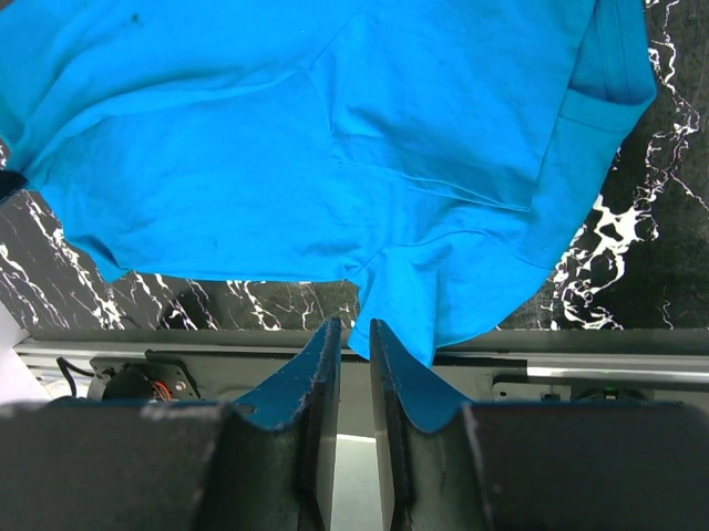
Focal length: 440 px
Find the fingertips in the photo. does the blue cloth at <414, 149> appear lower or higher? Higher.
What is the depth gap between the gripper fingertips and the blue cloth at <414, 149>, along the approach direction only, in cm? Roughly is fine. About 20 centimetres.
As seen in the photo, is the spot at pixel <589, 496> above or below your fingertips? Below.
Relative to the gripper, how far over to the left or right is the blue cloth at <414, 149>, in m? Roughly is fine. Right: 0.04 metres.
